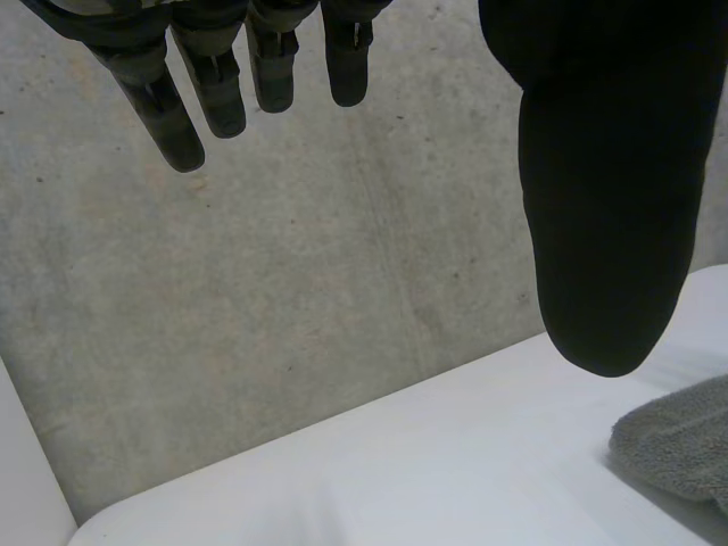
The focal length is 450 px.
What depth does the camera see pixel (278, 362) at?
Around 695 millimetres
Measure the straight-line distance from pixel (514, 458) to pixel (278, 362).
Around 368 millimetres
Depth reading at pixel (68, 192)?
Around 605 millimetres
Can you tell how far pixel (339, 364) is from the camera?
Around 719 millimetres
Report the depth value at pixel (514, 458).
Around 502 millimetres
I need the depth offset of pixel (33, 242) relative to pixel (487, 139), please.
Around -143 millimetres
